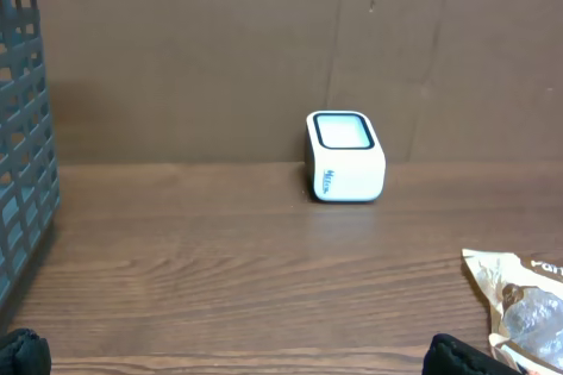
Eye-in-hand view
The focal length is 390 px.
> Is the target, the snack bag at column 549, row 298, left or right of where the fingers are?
right
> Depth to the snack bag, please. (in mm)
293 mm
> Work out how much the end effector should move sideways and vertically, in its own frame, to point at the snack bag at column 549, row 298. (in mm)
right 244 mm and down 114 mm
